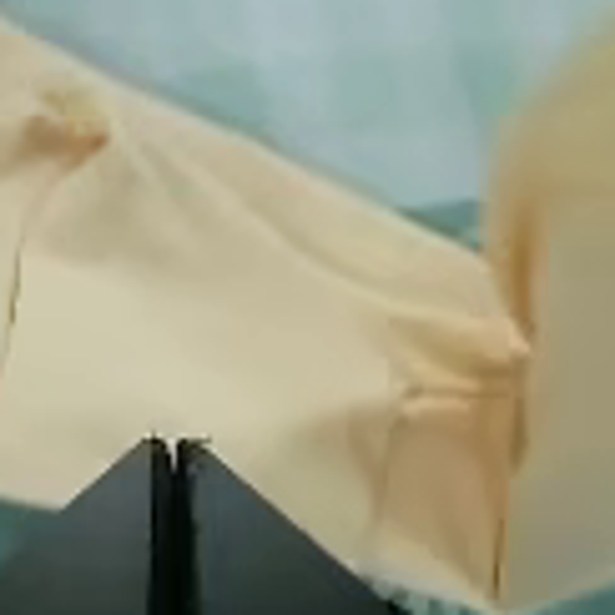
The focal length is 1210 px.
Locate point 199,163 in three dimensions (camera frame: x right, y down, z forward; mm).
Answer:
(-47, -63, 528)

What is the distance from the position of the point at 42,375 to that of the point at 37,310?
26mm

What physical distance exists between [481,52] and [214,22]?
154 millimetres

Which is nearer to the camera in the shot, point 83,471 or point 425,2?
point 83,471

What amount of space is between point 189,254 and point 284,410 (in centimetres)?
8.0

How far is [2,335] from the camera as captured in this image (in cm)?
46.6

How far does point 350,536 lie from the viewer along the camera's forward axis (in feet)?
1.753

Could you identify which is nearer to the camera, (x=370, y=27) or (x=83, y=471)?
(x=83, y=471)

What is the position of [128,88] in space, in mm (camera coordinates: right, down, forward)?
(-76, -94, 514)

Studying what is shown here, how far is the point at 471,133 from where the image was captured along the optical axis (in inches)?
24.20

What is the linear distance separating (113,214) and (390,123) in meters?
0.156

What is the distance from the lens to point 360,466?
1.782 feet

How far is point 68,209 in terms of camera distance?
490 millimetres

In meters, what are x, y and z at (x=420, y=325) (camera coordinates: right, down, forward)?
(0.052, 0.008, 0.564)

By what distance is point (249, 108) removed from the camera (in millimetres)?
545

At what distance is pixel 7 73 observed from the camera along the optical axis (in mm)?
484

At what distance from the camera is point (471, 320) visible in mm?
576

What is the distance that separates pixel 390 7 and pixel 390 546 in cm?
25.9

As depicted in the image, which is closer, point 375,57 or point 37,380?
point 37,380

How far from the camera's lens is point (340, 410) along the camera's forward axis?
1.777ft

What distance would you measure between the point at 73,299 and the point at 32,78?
0.094 meters
